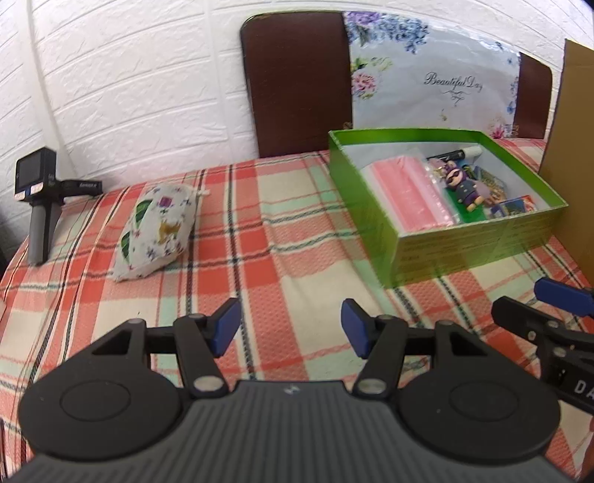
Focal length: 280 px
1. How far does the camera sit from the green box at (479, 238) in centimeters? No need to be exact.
21 centimeters
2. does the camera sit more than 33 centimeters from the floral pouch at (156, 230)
no
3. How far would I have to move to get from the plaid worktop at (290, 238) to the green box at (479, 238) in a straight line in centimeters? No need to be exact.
19 centimeters
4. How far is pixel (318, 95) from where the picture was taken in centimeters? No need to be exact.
41 centimeters
